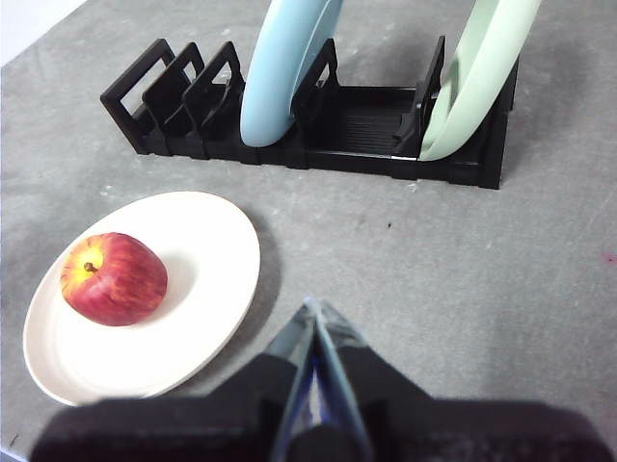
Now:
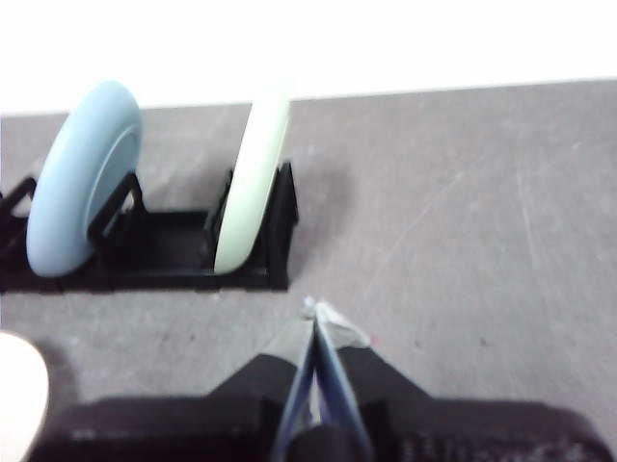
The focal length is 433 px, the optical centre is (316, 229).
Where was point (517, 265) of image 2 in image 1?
out of view
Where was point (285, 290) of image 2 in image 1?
[496, 186]
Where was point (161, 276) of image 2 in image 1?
[357, 157]
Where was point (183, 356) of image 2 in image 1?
[380, 242]
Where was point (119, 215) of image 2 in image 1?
[314, 88]
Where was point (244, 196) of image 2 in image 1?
[490, 66]
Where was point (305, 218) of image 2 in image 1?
[521, 102]
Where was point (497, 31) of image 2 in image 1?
out of view
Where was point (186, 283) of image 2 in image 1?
[382, 167]
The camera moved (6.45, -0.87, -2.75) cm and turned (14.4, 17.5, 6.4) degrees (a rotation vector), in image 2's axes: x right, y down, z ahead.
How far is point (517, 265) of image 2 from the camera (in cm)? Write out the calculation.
Same point in image 1: out of view, so can't triangulate
Depth ≈ 42.4 cm
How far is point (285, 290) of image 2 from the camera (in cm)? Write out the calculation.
Same point in image 1: (496, 186)
Lens distortion: small
With the camera's turn undone = (496, 186) rotated by (-14.4, -17.5, -6.4) degrees = (355, 284)
Parallax in x = 355 − 285 = 70 px
Pixels from centre = 355 − 316 = 39 px
Depth = (focal length × move right − pixels from centre × move ahead) / parallax = (433 × 6.45 − 39 × (-2.75)) / 70 = (2792.85 − (-107.25)) / 70 = 2900.1 / 70 = 41.4 cm
